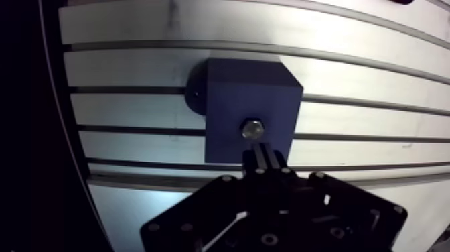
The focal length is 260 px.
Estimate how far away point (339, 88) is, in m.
0.264
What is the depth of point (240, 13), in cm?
22.5
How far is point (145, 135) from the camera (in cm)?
29.3
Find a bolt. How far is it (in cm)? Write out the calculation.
Pixel: (252, 129)
Endpoints: (242, 130), (264, 130)
Size in pixels = 264 − 242 = 22 px
Physical size ≈ 1.8 cm
Distance = focal length × physical size / size in pixels = 260 × 1.8 / 22 = 21.3 cm
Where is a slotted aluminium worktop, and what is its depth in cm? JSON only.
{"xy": [375, 73], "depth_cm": 25.3}
